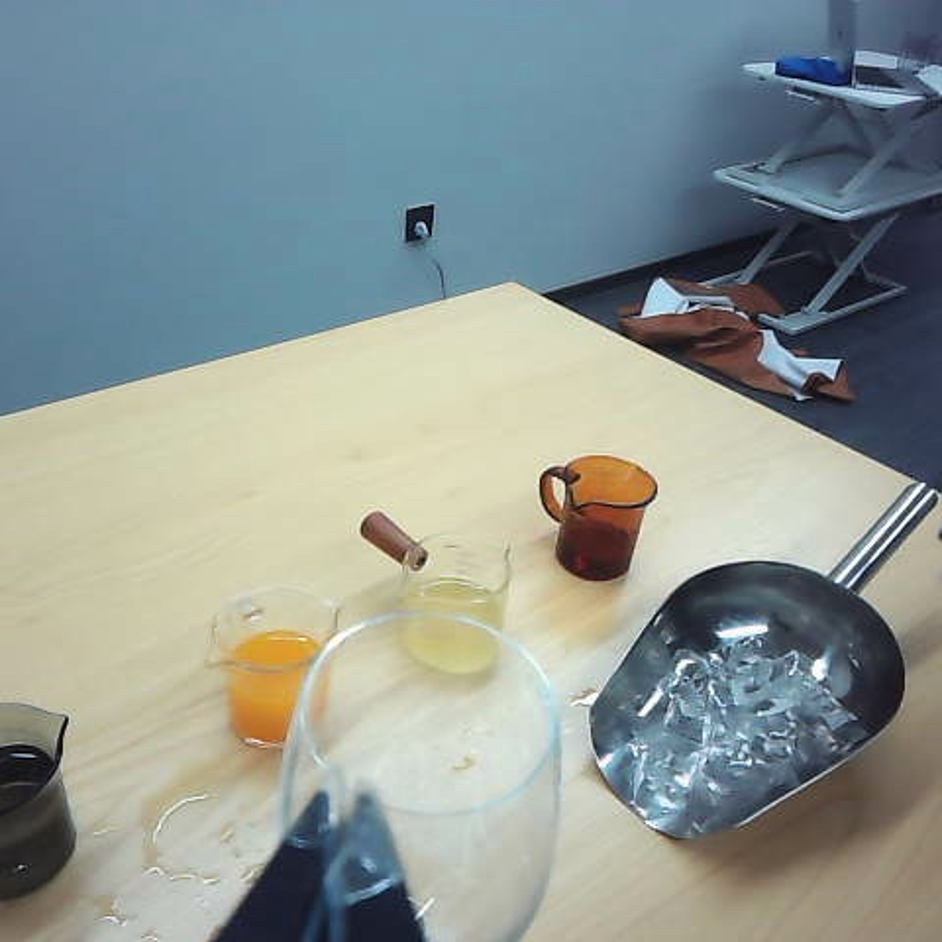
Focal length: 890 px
end effector advance needed to reach the scoop at column 782, row 607 = 332 mm
gripper lateral delta to the scoop at column 782, row 607 = 203 mm to the right
